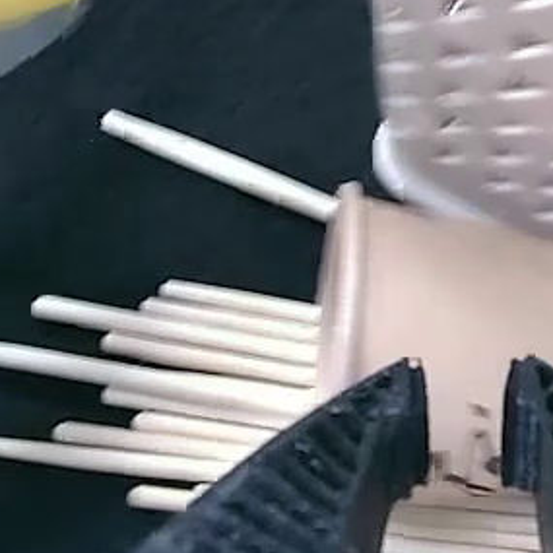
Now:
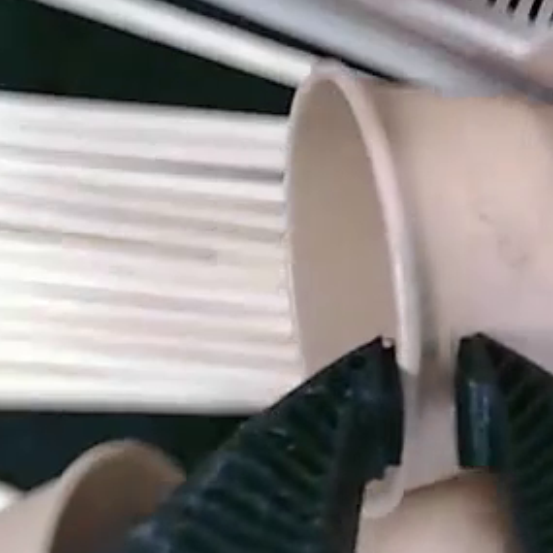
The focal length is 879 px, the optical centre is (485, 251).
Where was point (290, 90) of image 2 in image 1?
out of view
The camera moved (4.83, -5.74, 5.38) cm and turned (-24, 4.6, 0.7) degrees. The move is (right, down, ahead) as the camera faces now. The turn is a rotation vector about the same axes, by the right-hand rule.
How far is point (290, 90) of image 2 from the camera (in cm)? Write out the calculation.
Same point in image 1: out of view, so can't triangulate
Estimated depth ≈ 18.2 cm
